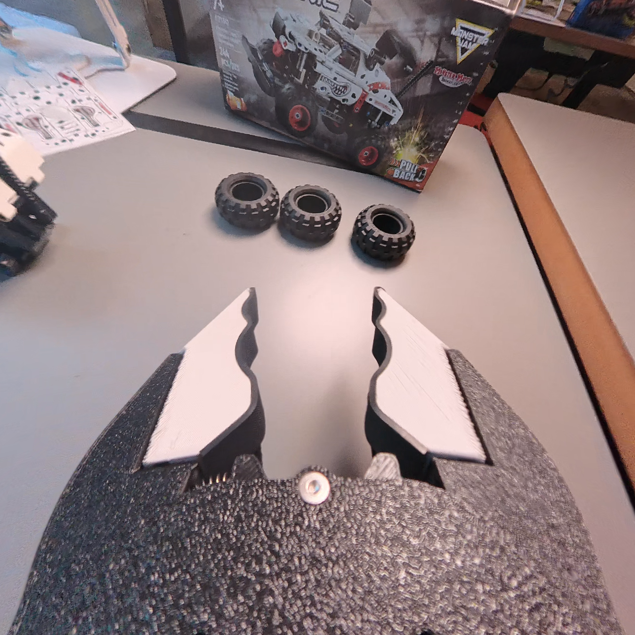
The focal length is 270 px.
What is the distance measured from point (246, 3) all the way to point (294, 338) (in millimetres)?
302

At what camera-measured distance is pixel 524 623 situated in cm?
3.8

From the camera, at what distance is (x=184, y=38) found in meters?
1.50

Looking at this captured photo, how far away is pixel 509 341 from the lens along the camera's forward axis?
0.22 m

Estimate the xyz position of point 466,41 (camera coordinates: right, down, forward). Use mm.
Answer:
(113, -209, 202)

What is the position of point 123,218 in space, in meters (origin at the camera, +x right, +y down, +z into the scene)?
(-0.166, -0.085, 0.229)

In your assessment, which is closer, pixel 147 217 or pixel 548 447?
pixel 548 447

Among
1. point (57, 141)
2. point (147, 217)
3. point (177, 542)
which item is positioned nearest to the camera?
point (177, 542)

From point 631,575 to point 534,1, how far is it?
1.92 meters

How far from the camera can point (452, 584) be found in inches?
1.60

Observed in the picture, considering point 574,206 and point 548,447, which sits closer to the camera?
point 548,447

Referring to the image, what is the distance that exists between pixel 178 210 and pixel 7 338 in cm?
15.0

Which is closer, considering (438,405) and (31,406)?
(438,405)

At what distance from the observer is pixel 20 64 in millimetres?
309

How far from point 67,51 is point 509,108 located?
1.916ft

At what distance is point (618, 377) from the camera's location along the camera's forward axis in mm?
190

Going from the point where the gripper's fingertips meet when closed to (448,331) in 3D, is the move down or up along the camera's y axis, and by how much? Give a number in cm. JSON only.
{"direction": "down", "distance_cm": 2.6}

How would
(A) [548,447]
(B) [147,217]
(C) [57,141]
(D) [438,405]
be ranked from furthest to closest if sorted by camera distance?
(C) [57,141]
(B) [147,217]
(A) [548,447]
(D) [438,405]

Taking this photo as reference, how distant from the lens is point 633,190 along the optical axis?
0.31 meters

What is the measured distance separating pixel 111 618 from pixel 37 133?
401 mm

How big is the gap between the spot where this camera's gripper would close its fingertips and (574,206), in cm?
30.3

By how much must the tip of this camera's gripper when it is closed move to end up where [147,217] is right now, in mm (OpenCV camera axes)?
(-149, -73, 80)

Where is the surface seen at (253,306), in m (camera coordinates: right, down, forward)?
(-0.030, -0.005, 0.127)

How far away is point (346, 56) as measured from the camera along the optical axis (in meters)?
0.24

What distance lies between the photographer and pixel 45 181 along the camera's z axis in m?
0.24

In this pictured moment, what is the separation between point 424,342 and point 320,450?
0.337 ft

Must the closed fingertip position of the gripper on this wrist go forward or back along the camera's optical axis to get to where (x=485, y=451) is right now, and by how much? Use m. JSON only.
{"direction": "back", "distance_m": 0.090}
